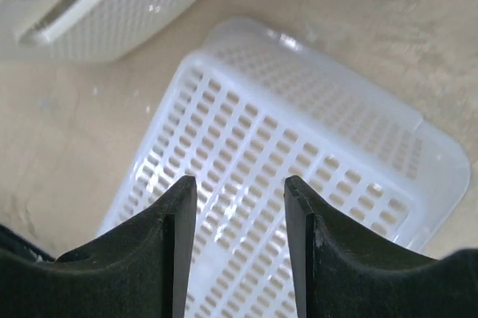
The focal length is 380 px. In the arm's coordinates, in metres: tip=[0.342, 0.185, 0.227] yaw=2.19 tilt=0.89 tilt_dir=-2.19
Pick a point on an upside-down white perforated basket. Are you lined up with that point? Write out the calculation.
Upside-down white perforated basket: pixel (322, 147)
Where the gripper would land, going straight down: (304, 156)
Error right in the image ≈ 0.012 m
Error up in the image ≈ 0.006 m
Image right, in the arm's axes = (cos(yaw), sin(yaw)) = (cos(2.19), sin(2.19)) = (-0.580, 0.814)
Image up, in the arm's axes = (-sin(yaw), cos(yaw)) = (-0.814, -0.580)
Move = error right × image right + error up × image up = 0.012 × (-0.580, 0.814) + 0.006 × (-0.814, -0.580) = (-0.012, 0.006) m
Goal = tip + move = (0.342, 0.185) + (-0.012, 0.006) = (0.330, 0.191) m
Length of the move = √((-0.012)² + 0.006²) = 0.013 m
Lined up (within 0.02 m)? 0.013 < 0.02, so yes
